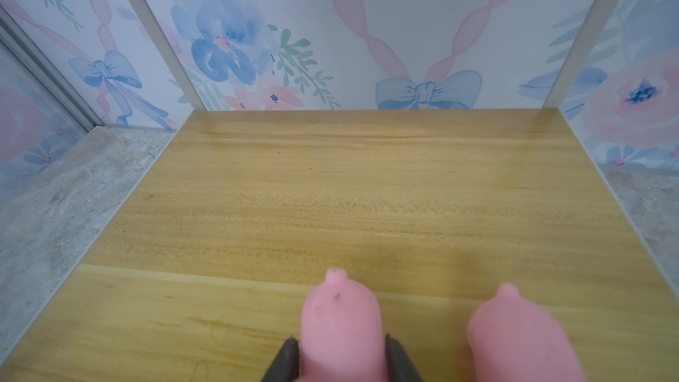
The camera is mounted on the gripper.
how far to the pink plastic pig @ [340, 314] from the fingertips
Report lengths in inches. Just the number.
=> 0.8
